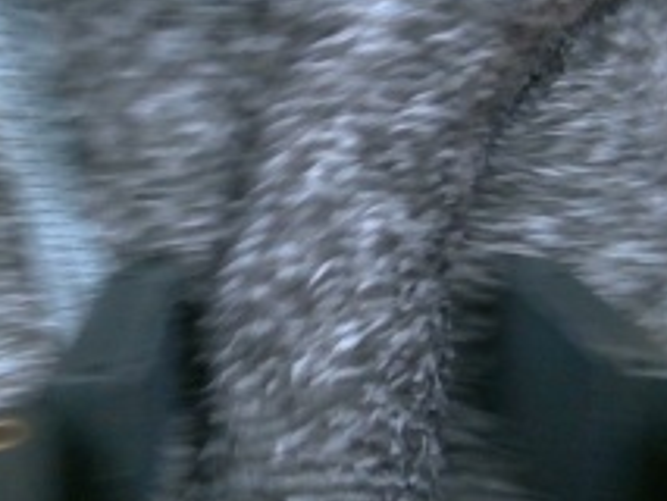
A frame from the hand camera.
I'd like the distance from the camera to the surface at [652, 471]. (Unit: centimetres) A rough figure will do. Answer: around 7 centimetres
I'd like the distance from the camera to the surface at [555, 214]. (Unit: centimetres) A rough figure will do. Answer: around 10 centimetres
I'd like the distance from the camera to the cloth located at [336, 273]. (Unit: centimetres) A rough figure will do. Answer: around 9 centimetres
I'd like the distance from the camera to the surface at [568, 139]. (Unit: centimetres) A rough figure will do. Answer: around 11 centimetres
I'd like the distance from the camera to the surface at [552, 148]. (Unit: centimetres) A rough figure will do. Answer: around 11 centimetres
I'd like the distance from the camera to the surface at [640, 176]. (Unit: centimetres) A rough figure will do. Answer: around 11 centimetres
